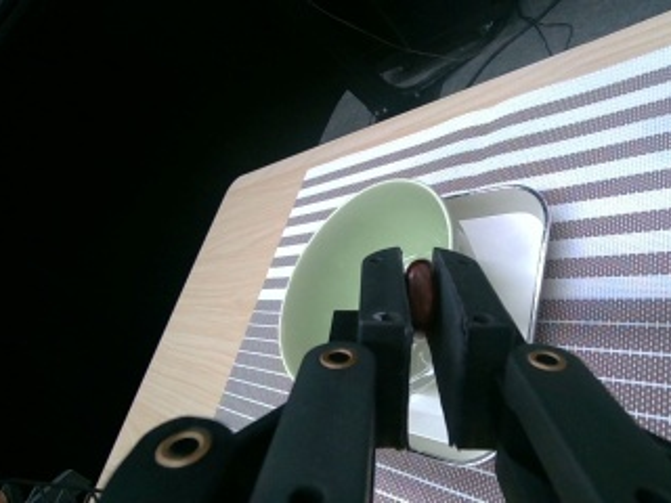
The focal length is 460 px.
- the brown wooden spoon @ (420, 294) z-depth (centimeters): 10.2
- direct distance pixel (141, 430)–pixel (535, 57) (centimeters): 135.5
- the light green bowl @ (347, 260) distance from lens (centimeters): 29.2
